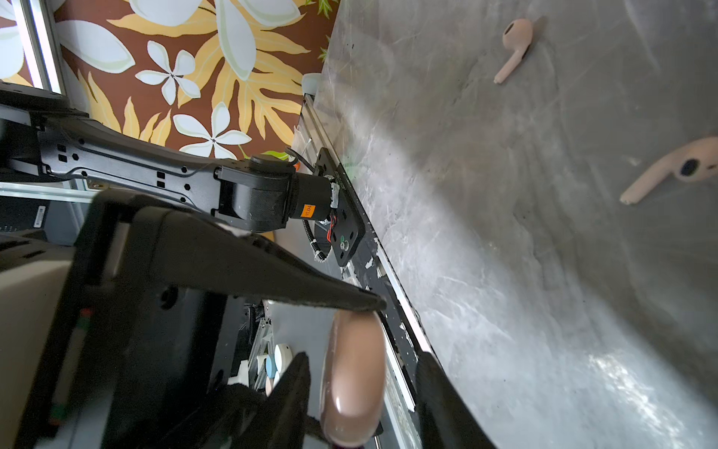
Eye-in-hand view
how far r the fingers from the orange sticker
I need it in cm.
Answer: Roughly 27.7 cm
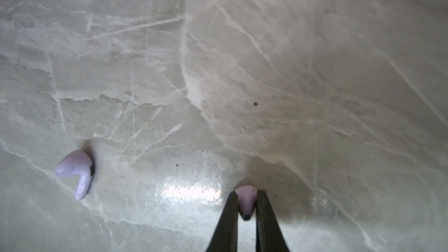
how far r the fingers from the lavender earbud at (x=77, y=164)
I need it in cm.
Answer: Roughly 10.8 cm
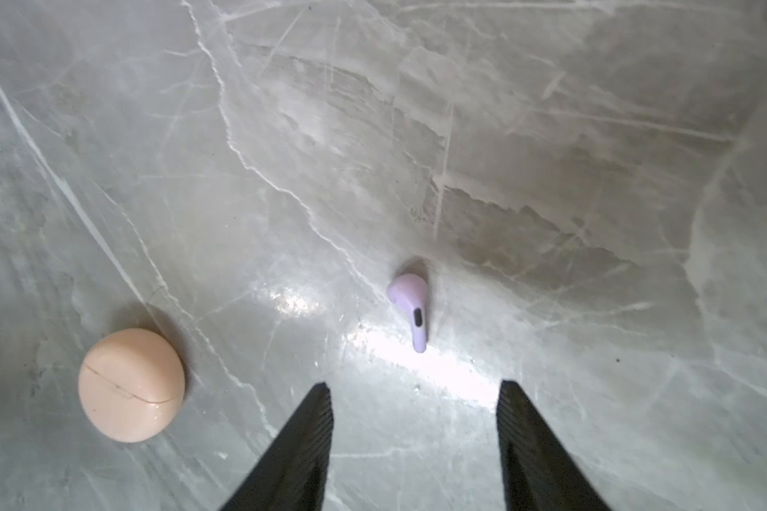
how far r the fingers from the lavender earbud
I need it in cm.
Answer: Roughly 5.3 cm
